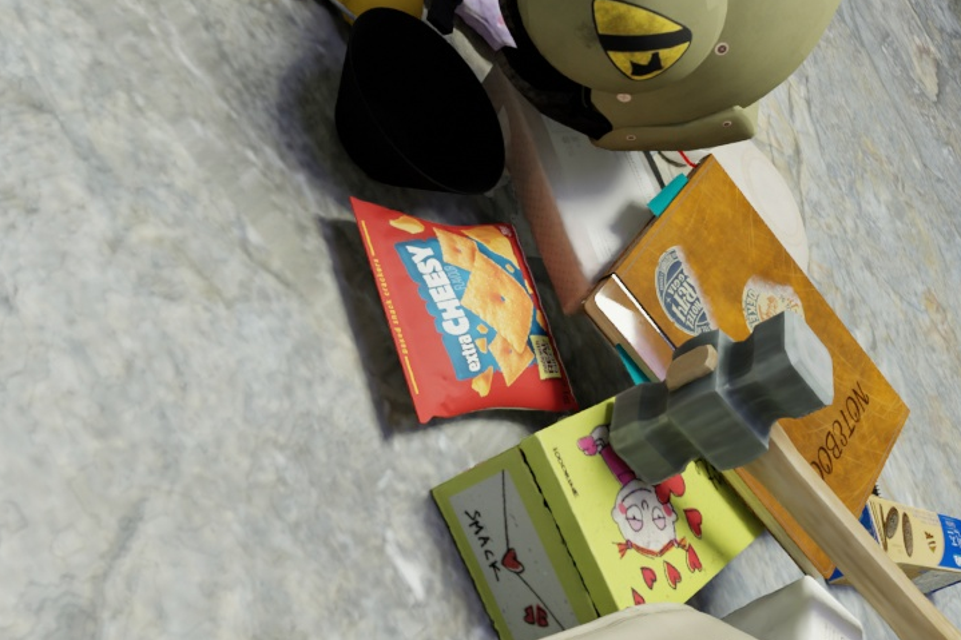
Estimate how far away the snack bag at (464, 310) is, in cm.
70.7
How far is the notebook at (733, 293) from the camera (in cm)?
77.5
